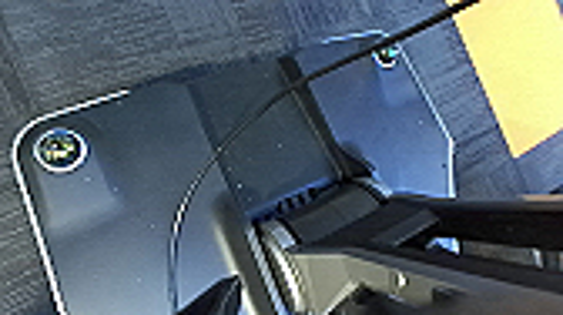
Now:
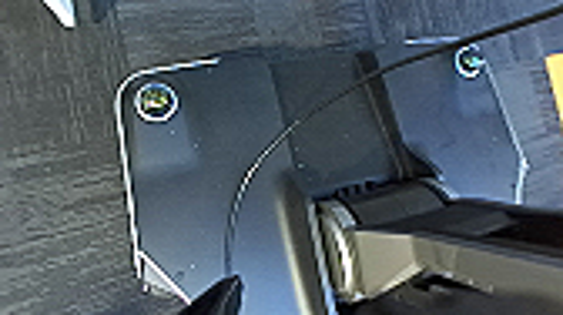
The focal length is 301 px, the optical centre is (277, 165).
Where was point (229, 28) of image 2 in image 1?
[142, 47]
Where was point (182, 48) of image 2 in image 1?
[96, 76]
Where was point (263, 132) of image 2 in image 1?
[190, 160]
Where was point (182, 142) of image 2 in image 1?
[100, 188]
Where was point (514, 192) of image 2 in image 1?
[446, 173]
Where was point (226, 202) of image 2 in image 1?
[162, 242]
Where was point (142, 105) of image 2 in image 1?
[44, 156]
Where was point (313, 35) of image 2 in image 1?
[237, 42]
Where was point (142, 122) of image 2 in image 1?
[48, 174]
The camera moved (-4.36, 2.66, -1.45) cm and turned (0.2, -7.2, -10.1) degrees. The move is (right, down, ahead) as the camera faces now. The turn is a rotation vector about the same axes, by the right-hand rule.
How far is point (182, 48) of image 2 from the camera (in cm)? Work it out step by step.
Same point in image 1: (96, 76)
Lens distortion: small
Corrected for the turn = (96, 76) rotated by (-0.2, 7.2, 10.1) degrees = (161, 57)
Disparity in x = 161 - 182 = -21 px
Pixels from centre = 161 - 277 = -116 px
Depth = (focal length × move right - pixels from centre × move ahead) / disparity = (301 × (-4.36) - (-116) × (-1.45)) / (-21) = (-1312.36 - 168.2) / (-21) = -1480.56 / (-21) = 70.5 cm
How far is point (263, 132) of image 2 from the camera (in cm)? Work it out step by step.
Same point in image 1: (190, 160)
Lens distortion: small
Corrected for the turn = (190, 160) rotated by (-0.2, 7.2, 10.1) degrees = (232, 150)
Disparity in x = 232 - 263 = -31 px
Pixels from centre = 232 - 277 = -45 px
Depth = (focal length × move right - pixels from centre × move ahead) / disparity = (301 × (-4.36) - (-45) × (-1.45)) / (-31) = (-1312.36 - 65.25) / (-31) = -1377.61 / (-31) = 44.4 cm
